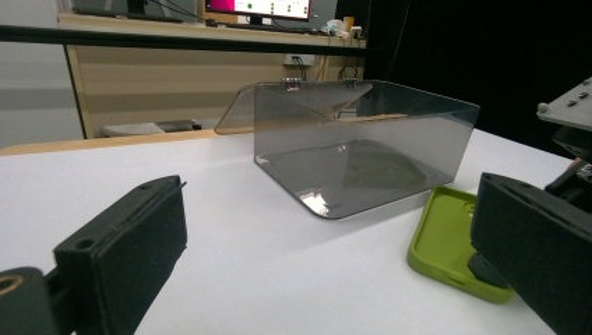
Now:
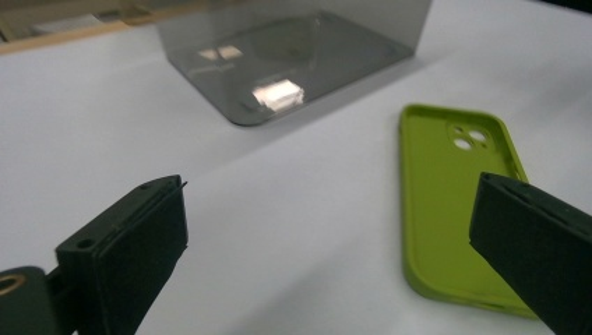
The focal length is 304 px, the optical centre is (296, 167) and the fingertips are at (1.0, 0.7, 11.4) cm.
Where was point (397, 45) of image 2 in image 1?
[438, 172]
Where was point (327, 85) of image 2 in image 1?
[390, 195]
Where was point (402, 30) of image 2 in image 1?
[444, 162]
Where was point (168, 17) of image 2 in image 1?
[267, 130]
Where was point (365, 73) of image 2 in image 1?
[415, 190]
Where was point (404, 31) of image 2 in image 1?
[445, 163]
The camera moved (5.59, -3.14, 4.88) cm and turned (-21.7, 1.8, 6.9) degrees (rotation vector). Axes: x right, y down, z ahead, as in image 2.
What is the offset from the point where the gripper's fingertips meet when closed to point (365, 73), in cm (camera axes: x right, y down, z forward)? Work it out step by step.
In image 1: (415, 190)
Lens distortion: small
Corrected for the turn = (415, 190) rotated by (21.7, -1.8, -6.9) degrees = (405, 58)
Parallax in x = 405 - 365 = 40 px
Pixels from centre = 405 - 296 = 109 px
Depth = (focal length * move right - pixels from centre * move ahead) / parallax = (304 * 5.59 - 109 * 4.88) / 40 = (1699.36 - 531.92) / 40 = 1167.44 / 40 = 29.2 cm
Right of the camera = (x - centre x) * depth / focal length = (365 - 296) * 29.2 / 304 = 6.6 cm
Down from the camera = (y - centre y) * depth / focal length = (73 - 167) * 29.2 / 304 = -9.0 cm
From the fingertips = (right, down, depth) - fingertips = (6.6, -9.0, 29.2) - (1.0, 0.7, 11.4) = (5.6, -9.7, 17.8) cm
Between the fingers? no
